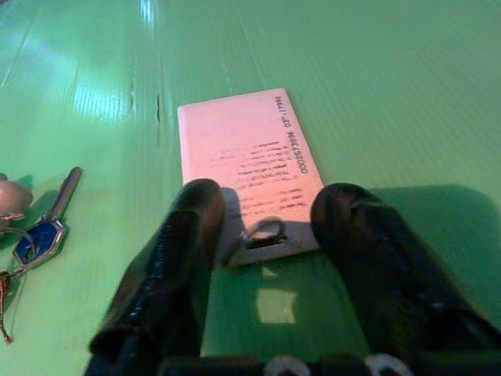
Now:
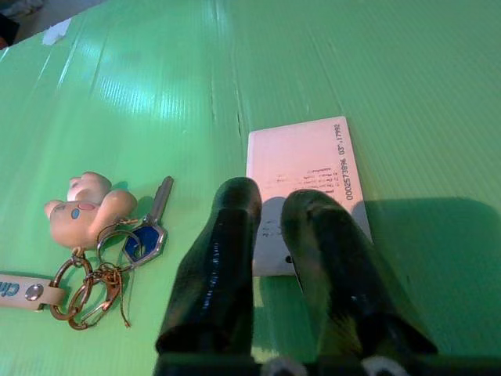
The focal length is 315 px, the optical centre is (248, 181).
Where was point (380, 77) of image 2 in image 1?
[305, 53]
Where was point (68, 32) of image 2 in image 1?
out of view
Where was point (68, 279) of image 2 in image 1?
out of view
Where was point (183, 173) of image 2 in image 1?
[93, 163]
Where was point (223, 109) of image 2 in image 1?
[143, 93]
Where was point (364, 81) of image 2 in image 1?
[288, 58]
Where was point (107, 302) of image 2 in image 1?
out of view
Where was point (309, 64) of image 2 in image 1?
[235, 44]
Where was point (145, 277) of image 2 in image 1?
[38, 282]
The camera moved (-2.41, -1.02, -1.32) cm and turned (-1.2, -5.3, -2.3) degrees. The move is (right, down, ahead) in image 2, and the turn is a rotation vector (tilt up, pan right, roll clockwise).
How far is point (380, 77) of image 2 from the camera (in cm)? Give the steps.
Match in image 1: (305, 53)
Lens distortion: small
Without the rotation = (305, 53) rotated by (1.2, 5.3, 2.3) degrees = (342, 45)
Disparity in x = 342 - 380 = -38 px
Pixels from centre = 342 - 248 = 94 px
Depth = (focal length * move right - pixels from centre * move ahead) / disparity = (315 * (-2.41) - 94 * (-1.32)) / (-38) = (-759.15 - (-124.08)) / (-38) = -635.07 / (-38) = 16.7 cm
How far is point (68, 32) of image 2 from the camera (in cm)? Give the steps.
Match in image 1: out of view, so can't triangulate
Depth ~ 33.3 cm
